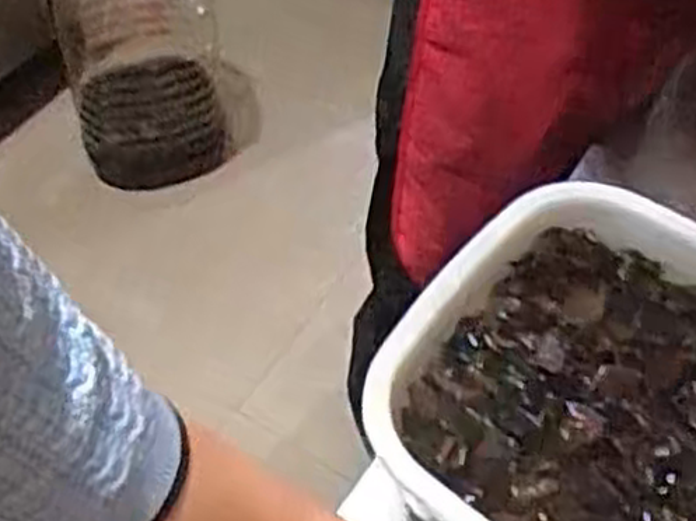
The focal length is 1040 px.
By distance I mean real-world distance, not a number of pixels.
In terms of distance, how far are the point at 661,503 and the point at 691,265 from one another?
0.17 metres

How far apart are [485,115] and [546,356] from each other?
280 millimetres

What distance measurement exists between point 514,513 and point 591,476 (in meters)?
0.05

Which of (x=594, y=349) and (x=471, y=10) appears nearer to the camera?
(x=594, y=349)

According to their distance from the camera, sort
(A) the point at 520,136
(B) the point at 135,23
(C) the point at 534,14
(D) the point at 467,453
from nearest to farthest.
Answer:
(D) the point at 467,453 < (C) the point at 534,14 < (A) the point at 520,136 < (B) the point at 135,23

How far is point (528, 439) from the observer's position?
1.977ft

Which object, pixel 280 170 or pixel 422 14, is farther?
pixel 280 170

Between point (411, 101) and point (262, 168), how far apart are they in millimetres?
1028

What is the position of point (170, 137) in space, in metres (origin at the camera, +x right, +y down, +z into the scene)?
(-0.303, -0.209, 1.764)

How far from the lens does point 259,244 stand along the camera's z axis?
1.89 m

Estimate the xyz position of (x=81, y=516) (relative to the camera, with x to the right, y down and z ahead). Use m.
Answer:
(-0.078, 0.075, 0.308)

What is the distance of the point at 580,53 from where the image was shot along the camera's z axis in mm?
774

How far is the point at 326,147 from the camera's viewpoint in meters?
1.81

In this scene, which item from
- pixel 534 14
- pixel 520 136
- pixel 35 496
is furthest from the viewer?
pixel 520 136

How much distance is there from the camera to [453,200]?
91.0 cm

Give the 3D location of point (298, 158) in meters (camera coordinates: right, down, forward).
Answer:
(-0.088, -0.182, 1.851)

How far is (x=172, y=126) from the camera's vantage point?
1.75 metres

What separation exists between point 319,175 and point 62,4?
0.52m

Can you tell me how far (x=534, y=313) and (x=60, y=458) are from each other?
40.3 centimetres

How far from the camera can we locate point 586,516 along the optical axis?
577mm

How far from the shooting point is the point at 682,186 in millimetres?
815

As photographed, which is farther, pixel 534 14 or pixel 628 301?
pixel 534 14

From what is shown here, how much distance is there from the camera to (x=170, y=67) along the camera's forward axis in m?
1.73
